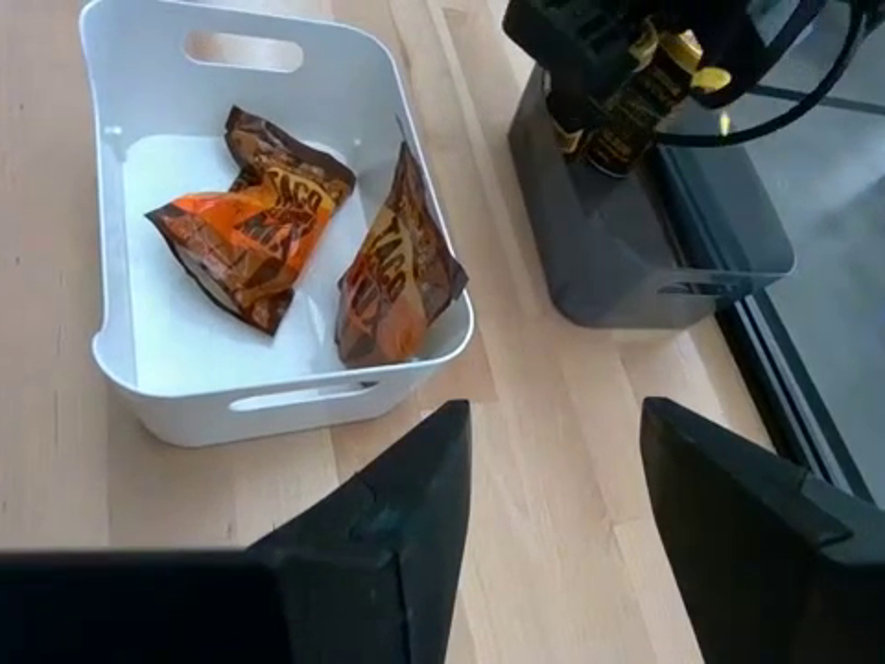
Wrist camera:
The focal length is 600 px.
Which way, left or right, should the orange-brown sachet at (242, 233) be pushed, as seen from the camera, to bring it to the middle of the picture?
Right.

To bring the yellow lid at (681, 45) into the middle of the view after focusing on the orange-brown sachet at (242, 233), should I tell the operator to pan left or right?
Right.

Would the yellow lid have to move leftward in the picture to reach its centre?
Yes.

